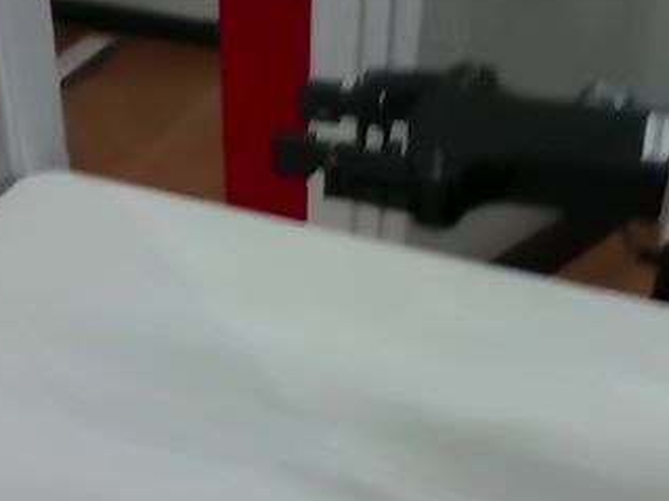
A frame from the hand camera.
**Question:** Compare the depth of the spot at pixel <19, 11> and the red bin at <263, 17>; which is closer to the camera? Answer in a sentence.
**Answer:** Comparing the spot at pixel <19, 11> and the red bin at <263, 17>, the smaller distance from the camera belongs to the spot at pixel <19, 11>.

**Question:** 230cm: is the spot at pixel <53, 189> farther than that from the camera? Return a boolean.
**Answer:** false

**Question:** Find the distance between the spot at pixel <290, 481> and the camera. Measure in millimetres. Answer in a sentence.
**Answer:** From where the picture was taken, the spot at pixel <290, 481> is about 702mm away.

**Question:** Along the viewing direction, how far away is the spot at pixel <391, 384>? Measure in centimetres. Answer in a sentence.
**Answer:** The camera is separated from the spot at pixel <391, 384> by 77.6cm.

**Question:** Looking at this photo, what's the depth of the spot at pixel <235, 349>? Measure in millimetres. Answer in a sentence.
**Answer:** The camera sees the spot at pixel <235, 349> at a depth of 798mm.

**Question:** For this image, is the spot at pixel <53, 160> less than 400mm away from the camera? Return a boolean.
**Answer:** false

